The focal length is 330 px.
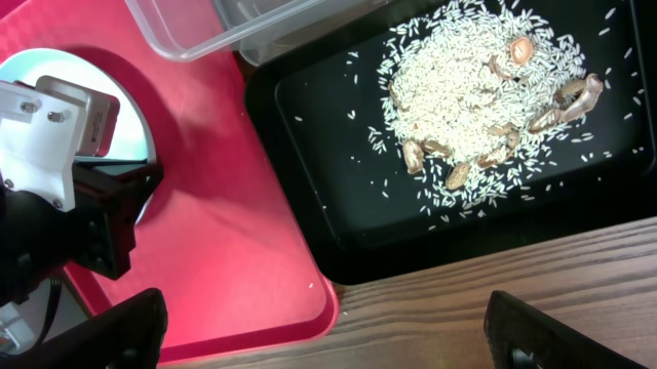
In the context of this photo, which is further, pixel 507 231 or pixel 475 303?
pixel 475 303

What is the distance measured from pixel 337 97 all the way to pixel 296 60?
0.043 m

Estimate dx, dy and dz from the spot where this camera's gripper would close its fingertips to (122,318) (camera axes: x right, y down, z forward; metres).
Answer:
(-0.046, -0.004, -0.020)

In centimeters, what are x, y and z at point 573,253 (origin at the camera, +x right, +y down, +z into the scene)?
(20.0, 5.6, 26.6)

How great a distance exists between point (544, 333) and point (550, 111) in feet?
0.705

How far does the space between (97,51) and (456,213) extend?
1.135 ft

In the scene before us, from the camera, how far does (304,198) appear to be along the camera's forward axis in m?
0.285

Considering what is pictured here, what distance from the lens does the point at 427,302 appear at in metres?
0.308

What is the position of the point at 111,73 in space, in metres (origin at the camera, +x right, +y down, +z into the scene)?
(-0.195, -0.101, 0.301)

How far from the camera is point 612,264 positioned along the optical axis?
26.2cm

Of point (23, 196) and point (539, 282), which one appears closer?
point (23, 196)

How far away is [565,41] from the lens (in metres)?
0.221

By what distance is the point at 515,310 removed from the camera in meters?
0.080

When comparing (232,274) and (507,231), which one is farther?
(232,274)

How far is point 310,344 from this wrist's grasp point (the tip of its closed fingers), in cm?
29.3

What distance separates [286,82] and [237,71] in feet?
0.133

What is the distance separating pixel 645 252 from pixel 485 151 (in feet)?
0.483

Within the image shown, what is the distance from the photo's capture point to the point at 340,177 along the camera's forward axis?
0.286m

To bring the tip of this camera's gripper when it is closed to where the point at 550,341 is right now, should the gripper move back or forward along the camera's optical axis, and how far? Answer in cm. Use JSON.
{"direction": "back", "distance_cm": 2.7}

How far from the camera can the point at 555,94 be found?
0.231 metres

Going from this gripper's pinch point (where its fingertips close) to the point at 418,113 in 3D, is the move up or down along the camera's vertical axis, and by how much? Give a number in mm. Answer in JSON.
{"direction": "up", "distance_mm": 89}

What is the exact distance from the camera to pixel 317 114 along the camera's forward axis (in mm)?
273

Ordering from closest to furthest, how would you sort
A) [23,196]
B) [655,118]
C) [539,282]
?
[23,196] < [655,118] < [539,282]

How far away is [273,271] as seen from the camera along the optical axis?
333 mm

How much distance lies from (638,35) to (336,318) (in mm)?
313

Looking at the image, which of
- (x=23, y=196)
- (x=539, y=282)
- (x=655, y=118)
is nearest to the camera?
(x=23, y=196)

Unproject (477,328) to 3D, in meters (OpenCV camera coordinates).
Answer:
(0.141, 0.134, 0.305)
